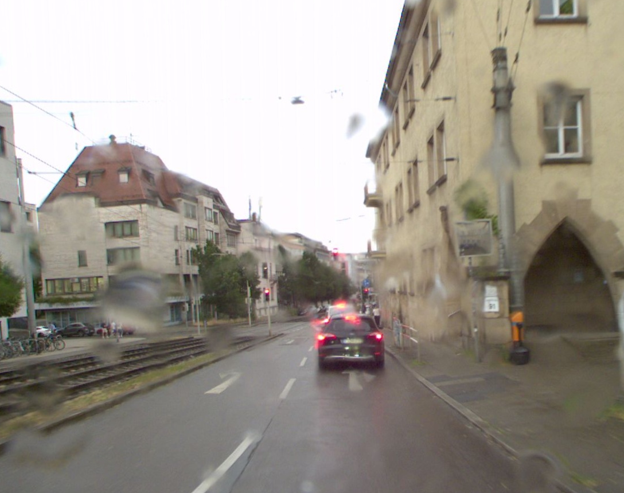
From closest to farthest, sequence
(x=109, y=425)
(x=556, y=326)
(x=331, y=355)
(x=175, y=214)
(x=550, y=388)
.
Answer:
(x=109, y=425) → (x=550, y=388) → (x=331, y=355) → (x=556, y=326) → (x=175, y=214)

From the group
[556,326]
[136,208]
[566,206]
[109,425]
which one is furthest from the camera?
[136,208]

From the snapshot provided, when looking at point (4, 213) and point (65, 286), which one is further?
point (65, 286)

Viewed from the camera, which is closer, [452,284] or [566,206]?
[566,206]

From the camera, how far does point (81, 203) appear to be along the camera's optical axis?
70949 millimetres

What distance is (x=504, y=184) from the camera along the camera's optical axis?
576 inches

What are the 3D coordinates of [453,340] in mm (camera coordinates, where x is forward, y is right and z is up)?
(18418, 4877, -3193)

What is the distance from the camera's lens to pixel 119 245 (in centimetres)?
6856

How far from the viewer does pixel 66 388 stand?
14132 mm

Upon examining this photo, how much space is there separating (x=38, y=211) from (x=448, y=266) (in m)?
64.6

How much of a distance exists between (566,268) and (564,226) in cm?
346

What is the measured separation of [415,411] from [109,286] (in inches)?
2568

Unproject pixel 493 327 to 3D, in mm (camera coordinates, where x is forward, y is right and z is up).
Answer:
(13300, 4527, -1989)

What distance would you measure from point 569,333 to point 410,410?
9.54 metres

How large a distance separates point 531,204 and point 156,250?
59.3m

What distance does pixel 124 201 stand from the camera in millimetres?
68497

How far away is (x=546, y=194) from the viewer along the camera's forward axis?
1550 centimetres

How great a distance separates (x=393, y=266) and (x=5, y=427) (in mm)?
28267

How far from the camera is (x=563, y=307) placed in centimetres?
1858

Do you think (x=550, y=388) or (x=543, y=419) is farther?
(x=550, y=388)

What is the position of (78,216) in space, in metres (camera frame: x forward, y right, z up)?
(69.80, -27.39, 3.12)

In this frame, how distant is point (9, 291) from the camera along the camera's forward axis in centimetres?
3420

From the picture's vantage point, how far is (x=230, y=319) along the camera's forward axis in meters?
79.8
